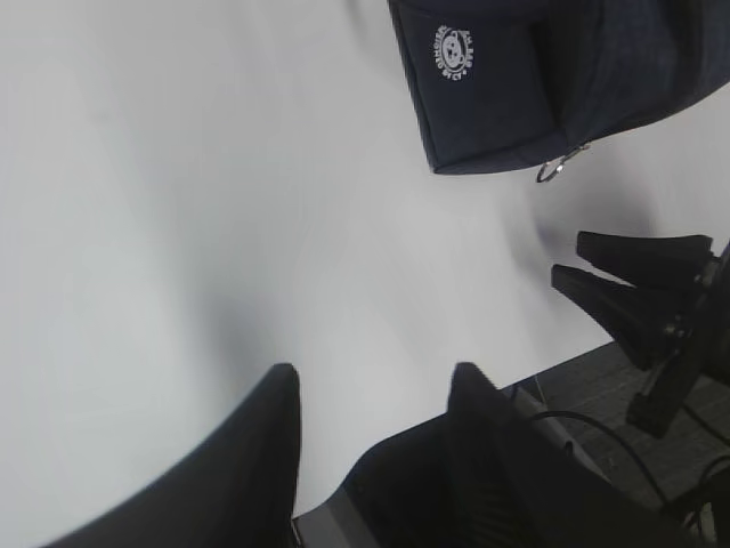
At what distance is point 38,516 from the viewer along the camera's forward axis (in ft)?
1.211

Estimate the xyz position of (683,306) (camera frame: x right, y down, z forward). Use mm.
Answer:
(169, 27, 301)

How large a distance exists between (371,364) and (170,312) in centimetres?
14.6

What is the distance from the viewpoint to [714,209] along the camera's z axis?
0.472 meters

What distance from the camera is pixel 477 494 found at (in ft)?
0.314

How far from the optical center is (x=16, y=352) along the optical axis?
14.23 inches

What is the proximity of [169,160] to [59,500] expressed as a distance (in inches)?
9.24

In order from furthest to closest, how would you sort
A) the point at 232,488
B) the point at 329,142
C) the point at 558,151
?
the point at 329,142
the point at 558,151
the point at 232,488

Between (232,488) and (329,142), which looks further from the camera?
(329,142)

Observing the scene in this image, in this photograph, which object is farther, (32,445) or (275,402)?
(32,445)

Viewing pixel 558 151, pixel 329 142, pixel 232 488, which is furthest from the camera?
pixel 329 142

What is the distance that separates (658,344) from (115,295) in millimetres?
329

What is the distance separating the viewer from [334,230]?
0.402 meters

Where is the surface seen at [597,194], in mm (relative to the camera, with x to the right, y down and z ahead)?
(184, -48, 447)

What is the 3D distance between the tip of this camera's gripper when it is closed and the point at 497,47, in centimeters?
22.3

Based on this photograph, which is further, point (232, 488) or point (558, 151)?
point (558, 151)

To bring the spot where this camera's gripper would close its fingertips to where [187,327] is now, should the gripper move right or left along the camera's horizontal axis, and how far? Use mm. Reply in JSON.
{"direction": "left", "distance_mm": 123}

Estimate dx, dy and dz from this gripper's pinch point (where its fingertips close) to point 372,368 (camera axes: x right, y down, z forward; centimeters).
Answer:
(0.3, 5.1, 29.3)

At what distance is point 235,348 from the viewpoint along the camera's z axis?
1.283ft

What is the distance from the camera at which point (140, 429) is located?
0.380 metres

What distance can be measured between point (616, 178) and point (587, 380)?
1.116 meters

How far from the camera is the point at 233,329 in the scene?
39.0 centimetres

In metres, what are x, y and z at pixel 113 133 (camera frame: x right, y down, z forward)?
(-0.164, -0.080, 0.368)

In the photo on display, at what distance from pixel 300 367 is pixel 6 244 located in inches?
8.05

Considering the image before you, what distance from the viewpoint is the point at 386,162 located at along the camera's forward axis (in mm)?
408

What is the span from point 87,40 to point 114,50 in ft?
0.056

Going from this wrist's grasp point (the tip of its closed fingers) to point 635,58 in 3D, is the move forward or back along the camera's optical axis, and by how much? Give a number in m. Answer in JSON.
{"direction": "forward", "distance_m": 0.113}
